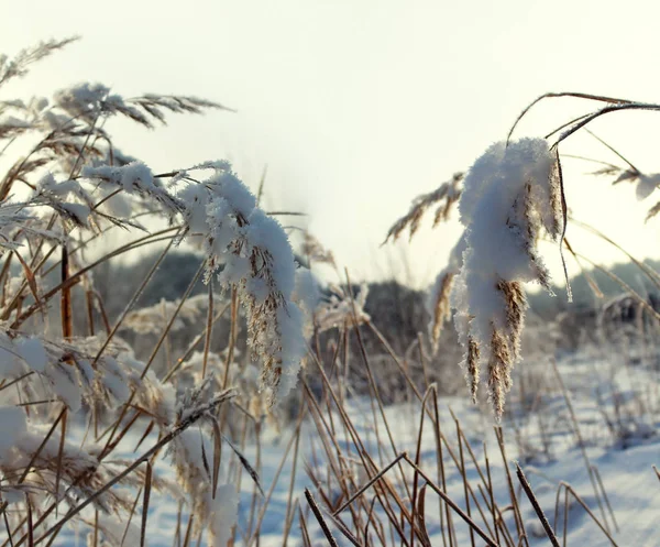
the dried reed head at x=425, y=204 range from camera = 1.010 metres
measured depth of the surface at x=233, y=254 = 0.629 metres
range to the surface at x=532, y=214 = 0.587 metres
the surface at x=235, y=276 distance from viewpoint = 0.620 metres
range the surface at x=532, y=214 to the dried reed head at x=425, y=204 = 0.425 metres
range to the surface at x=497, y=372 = 0.584 metres
